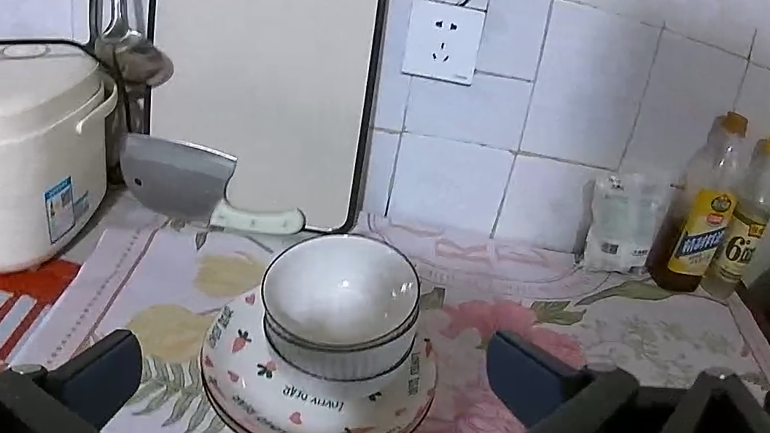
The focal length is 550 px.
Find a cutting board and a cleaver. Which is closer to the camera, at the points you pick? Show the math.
Cutting board: pixel (267, 16), depth: about 59.4 cm
Cleaver: pixel (174, 177), depth: about 67.3 cm
Comparison: 59.4 < 67.3
Closer to the camera: cutting board
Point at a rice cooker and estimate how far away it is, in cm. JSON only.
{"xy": [4, 134], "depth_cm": 45.9}
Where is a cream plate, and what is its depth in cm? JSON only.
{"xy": [287, 411], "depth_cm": 42.0}
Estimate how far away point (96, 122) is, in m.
0.581
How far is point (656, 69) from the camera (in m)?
0.564
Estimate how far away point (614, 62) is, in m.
0.573
